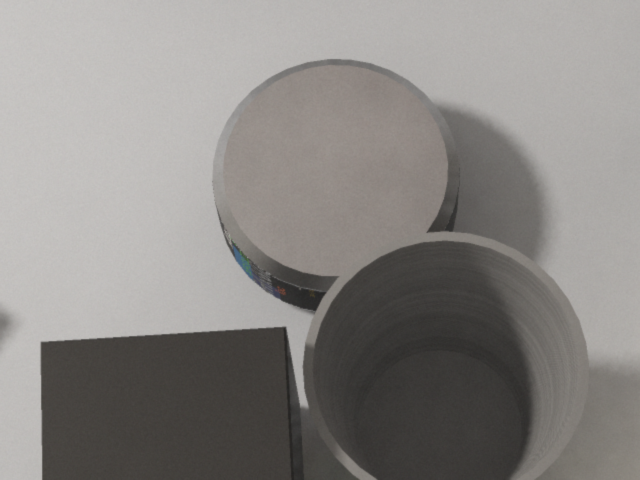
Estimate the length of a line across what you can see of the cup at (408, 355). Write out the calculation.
True size ≈ 8.7 cm
Endpoints: (304, 355), (587, 355)
Size in pixels = 587 - 304 = 283 px
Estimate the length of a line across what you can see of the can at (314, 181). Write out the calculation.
True size ≈ 8.6 cm
Endpoints: (224, 234), (438, 109)
Size in pixels = √((438 - 224)² + (234 - 109)²) = 248 px
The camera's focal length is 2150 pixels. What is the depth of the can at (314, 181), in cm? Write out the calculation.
Distance = focal length × true size / size in pixels = 2150 × 8.6 / 248 = 74.6 cm
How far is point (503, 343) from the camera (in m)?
0.720
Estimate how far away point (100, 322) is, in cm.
75.6
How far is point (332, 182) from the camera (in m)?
0.732
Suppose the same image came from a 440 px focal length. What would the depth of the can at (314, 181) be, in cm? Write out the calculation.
Distance = focal length × true size / size in pixels = 440 × 8.6 / 248 = 15.3 cm
